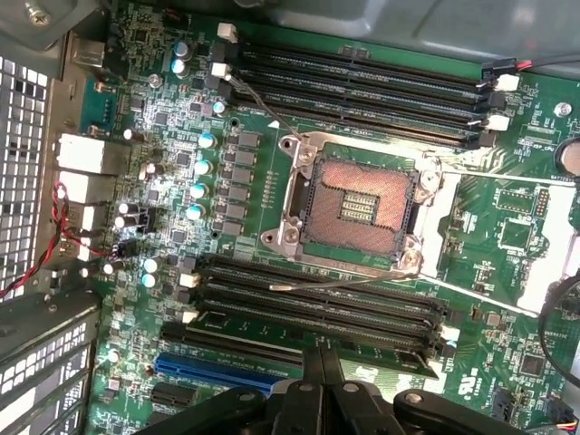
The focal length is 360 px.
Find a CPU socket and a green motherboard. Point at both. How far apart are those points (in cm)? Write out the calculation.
CPU socket: at (349, 208), depth ≈ 20.8 cm
Green motherboard: at (508, 233), depth ≈ 20.5 cm
Difference in the image plane ≈ 9.3 cm
Depth difference = 20.8 - 20.5 = 0.3 cm
Distance = √(difference in the image plane² + depth difference²) = √(9.3² + 0.3²) = 9.3 cm
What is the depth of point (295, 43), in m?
0.199
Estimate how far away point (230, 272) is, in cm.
21.4
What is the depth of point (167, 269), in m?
0.218
